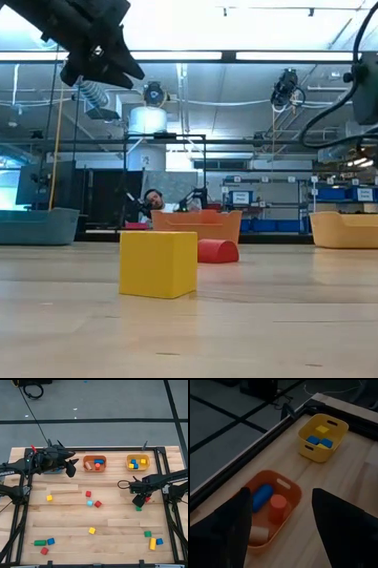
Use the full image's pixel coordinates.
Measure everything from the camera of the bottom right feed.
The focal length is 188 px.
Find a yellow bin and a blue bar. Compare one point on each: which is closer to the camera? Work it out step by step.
Yellow bin: at (322, 437), depth ≈ 55.8 cm
Blue bar: at (262, 497), depth ≈ 38.6 cm
Compare the depths: 38.6 < 55.8
Closer to the camera: blue bar
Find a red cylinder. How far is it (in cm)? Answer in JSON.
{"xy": [278, 508], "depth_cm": 33.6}
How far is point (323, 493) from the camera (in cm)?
9.6
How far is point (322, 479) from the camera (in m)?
0.466
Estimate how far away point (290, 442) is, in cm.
56.0
